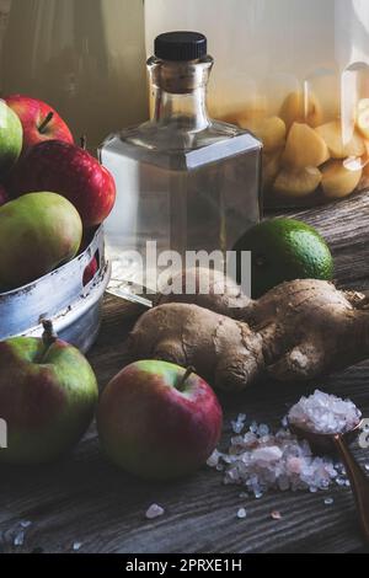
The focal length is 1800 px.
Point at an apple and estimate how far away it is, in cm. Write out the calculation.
Pixel: (159, 421)
Endpoints: (99, 406), (219, 434)
Apparent size = sqrt((219 - 99)^2 + (434 - 406)^2) = 123 px
True size: about 6.9 cm
Depth = focal length * true size / apparent size = 1800 * 6.9 / 123 = 101.0 cm
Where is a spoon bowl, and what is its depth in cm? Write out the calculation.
Pixel: (325, 439)
Endpoints: (289, 428), (356, 438)
Apparent size = sqrt((356 - 289)^2 + (438 - 428)^2) = 68 px
True size: about 3.9 cm
Depth = focal length * true size / apparent size = 1800 * 3.9 / 68 = 103.2 cm
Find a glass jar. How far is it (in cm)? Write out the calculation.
Pixel: (178, 170)
Endpoints: (154, 283), (196, 35)
Apparent size = sqrt((196 - 154)^2 + (283 - 35)^2) = 252 px
True size: about 17.2 cm
Depth = focal length * true size / apparent size = 1800 * 17.2 / 252 = 122.9 cm
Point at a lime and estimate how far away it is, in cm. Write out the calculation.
Pixel: (284, 253)
Endpoints: (238, 253), (331, 255)
Apparent size = sqrt((331 - 238)^2 + (255 - 253)^2) = 93 px
True size: about 6.1 cm
Depth = focal length * true size / apparent size = 1800 * 6.1 / 93 = 118.1 cm
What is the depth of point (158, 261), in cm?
123.5
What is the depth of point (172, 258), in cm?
123.4
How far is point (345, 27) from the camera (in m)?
1.332
